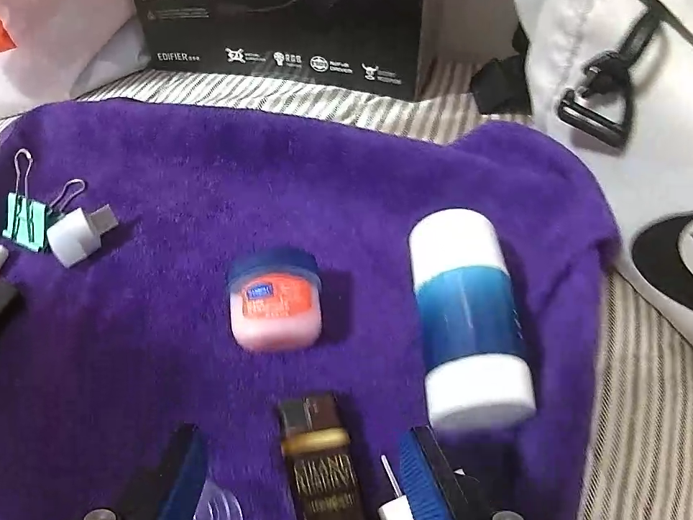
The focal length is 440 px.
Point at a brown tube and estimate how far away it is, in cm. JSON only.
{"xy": [336, 510], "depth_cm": 13.1}
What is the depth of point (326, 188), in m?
0.20
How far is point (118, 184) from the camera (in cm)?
22.8
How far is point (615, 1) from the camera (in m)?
0.10
